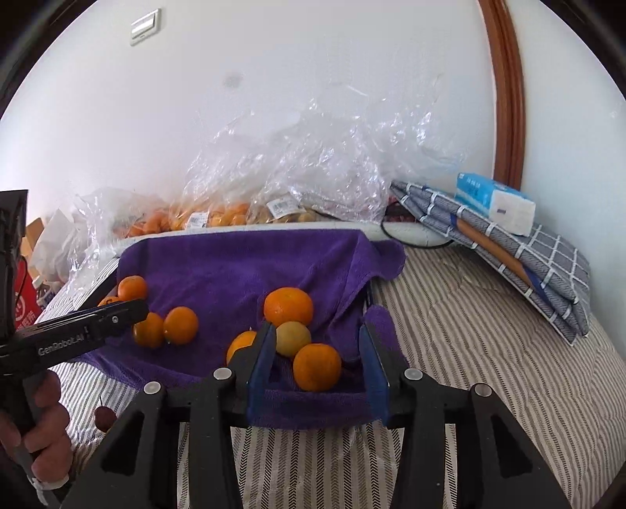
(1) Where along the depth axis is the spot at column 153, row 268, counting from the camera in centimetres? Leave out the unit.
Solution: 28.7
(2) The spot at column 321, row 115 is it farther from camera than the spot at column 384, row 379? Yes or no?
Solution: Yes
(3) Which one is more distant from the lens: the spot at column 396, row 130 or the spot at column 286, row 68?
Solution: spot at column 286, row 68
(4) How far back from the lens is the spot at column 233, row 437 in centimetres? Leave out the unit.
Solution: 12.3
